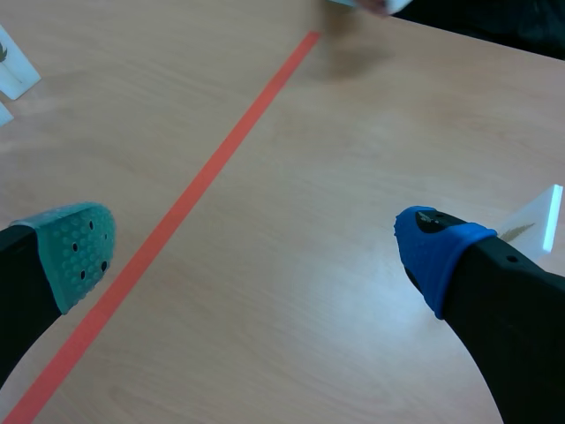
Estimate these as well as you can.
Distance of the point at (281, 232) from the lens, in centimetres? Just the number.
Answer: 35.9
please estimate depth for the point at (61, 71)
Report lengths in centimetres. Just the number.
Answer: 47.8
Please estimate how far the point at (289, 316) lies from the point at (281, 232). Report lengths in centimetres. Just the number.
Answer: 8.6
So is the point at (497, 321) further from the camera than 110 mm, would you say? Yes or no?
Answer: no
